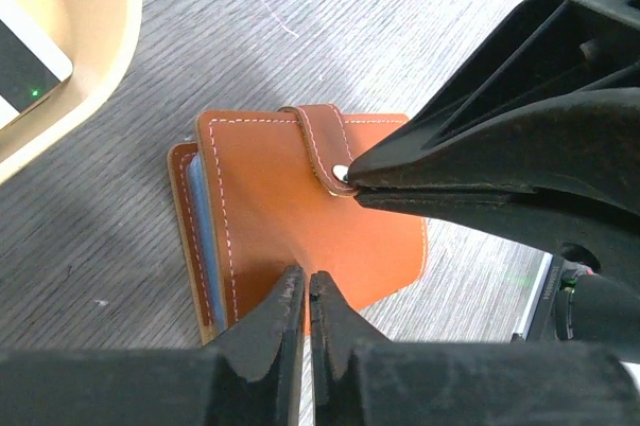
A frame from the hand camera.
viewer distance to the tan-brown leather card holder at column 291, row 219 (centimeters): 14.9
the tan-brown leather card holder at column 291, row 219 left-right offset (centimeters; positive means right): -0.4
